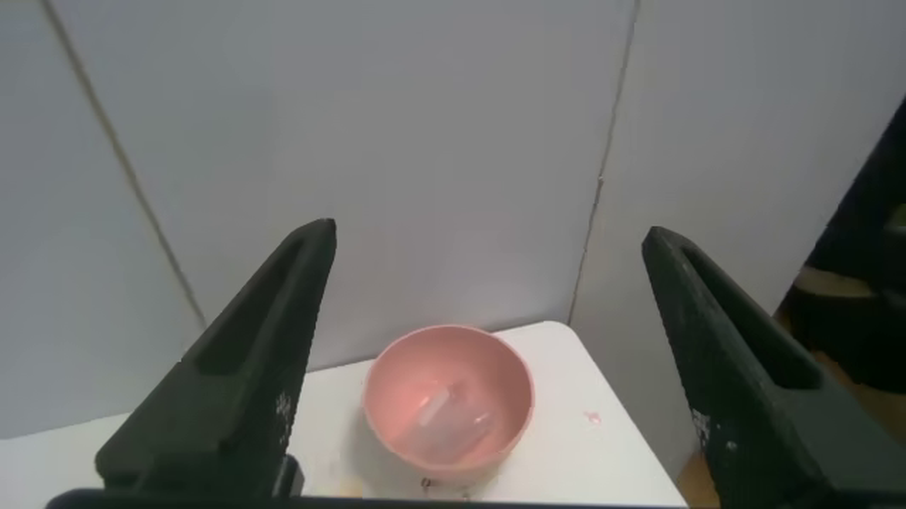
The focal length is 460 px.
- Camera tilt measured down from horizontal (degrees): 38
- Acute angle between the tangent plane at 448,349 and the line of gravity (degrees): 25
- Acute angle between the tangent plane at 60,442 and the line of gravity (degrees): 90
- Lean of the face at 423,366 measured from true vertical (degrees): 32
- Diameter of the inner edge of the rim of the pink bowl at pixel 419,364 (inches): 5.3
